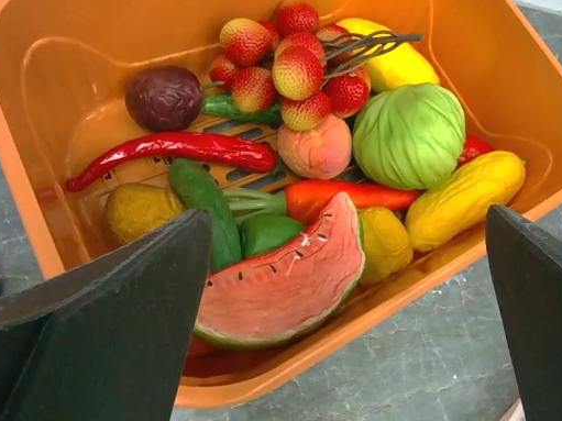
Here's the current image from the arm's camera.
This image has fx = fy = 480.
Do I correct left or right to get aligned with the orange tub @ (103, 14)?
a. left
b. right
a
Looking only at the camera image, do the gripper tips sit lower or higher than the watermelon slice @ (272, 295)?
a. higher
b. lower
a
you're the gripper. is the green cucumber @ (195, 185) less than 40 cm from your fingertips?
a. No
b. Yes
b
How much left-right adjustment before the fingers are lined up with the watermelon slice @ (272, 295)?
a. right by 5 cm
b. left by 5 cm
b
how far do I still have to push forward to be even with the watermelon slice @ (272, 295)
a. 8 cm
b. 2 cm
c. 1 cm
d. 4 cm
d
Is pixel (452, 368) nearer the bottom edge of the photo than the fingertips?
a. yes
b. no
a
